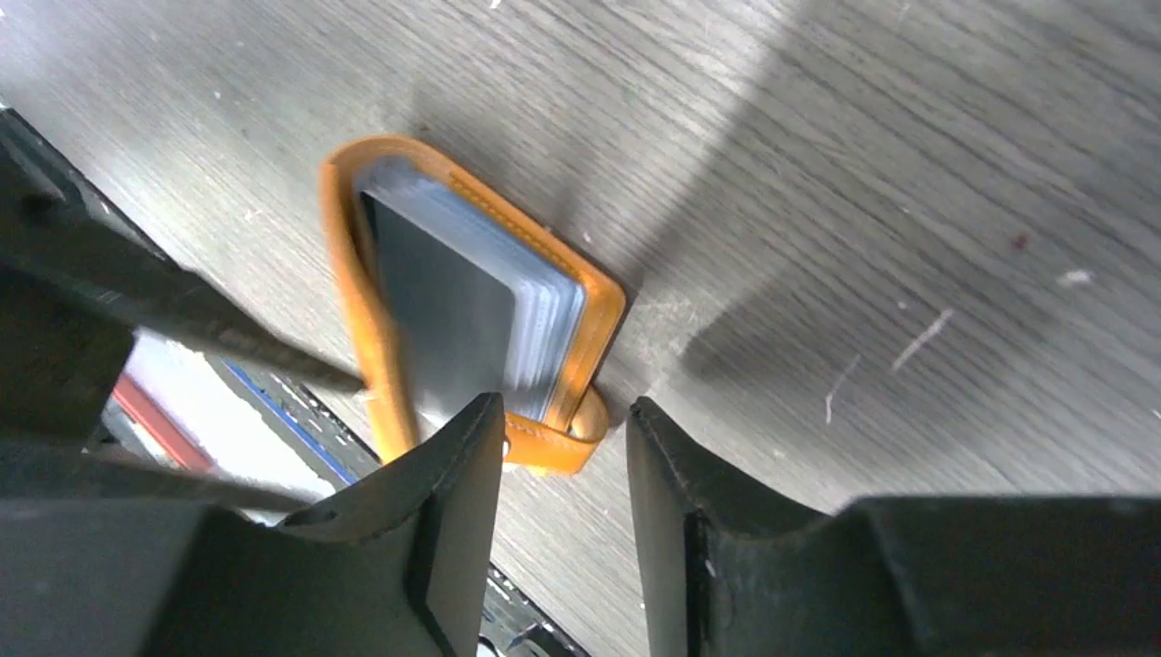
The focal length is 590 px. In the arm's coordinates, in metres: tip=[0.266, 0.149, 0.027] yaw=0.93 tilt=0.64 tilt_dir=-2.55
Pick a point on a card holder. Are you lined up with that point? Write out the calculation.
Card holder: pixel (553, 438)
Going straight down, the gripper lands at: (585, 383)
Offset right in the image ≈ -0.004 m
Offset up in the image ≈ -0.016 m
Image right, in the arm's axes = (cos(yaw), sin(yaw)) = (cos(0.93), sin(0.93)) = (0.598, 0.802)
Image up, in the arm's axes = (-sin(yaw), cos(yaw)) = (-0.802, 0.598)
Move = offset right × image right + offset up × image up = -0.004 × (0.598, 0.802) + (-0.016) × (-0.802, 0.598) = (0.010, -0.013) m
Goal = tip + move = (0.266, 0.149) + (0.010, -0.013) = (0.276, 0.136) m
Length of the move = √(0.010² + (-0.013)²) = 0.016 m
Lined up (within 0.02 m)? 0.016 < 0.02, so yes
